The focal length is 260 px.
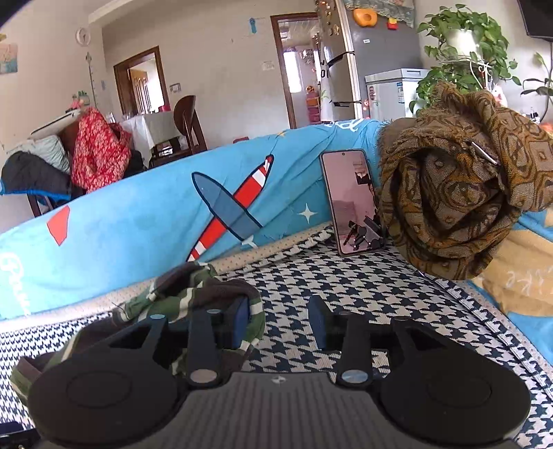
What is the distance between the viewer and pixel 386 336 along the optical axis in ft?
0.258

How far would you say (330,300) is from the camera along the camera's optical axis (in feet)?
0.956

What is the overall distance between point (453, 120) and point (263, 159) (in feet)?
0.895

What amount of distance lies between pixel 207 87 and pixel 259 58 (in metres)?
0.867

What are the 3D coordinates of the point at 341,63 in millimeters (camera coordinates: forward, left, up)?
(1472, -448, 1250)

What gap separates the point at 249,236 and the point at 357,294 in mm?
185

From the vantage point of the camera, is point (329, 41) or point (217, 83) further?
point (217, 83)

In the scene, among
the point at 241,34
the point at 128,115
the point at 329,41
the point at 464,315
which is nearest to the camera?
the point at 464,315

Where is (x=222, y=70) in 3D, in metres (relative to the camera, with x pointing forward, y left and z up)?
(3.052, 0.796, 2.440)

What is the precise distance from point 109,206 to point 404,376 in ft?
1.406

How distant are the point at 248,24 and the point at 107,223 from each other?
3.891 metres

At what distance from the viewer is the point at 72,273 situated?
0.342m

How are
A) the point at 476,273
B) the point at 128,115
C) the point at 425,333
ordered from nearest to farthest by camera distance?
the point at 425,333 < the point at 476,273 < the point at 128,115

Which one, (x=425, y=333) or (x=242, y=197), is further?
(x=242, y=197)

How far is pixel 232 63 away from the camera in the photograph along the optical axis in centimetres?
300.6

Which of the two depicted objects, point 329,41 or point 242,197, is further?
point 329,41

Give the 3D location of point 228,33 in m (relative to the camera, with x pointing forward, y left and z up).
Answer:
(2.765, 0.708, 2.967)

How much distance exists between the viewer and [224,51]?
2902mm

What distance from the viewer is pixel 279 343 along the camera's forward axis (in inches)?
9.94

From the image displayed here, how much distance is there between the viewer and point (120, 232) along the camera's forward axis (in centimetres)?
35.3

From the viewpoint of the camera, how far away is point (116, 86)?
289.9 cm

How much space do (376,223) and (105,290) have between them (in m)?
0.458

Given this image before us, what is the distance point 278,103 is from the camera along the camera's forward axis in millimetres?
3362
